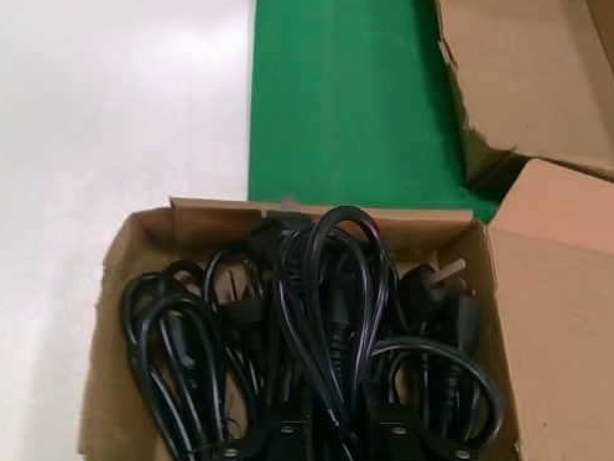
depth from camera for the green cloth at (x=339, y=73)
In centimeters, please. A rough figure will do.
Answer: 38 centimeters, roughly.
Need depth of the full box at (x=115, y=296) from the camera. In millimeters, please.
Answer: About 259 millimeters from the camera.
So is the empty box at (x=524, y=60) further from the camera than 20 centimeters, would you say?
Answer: yes
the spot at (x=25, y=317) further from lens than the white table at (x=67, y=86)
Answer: no
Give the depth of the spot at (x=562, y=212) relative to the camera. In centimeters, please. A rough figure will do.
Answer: Approximately 32 centimeters.
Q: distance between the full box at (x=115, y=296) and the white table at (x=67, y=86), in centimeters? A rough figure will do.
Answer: roughly 16 centimeters
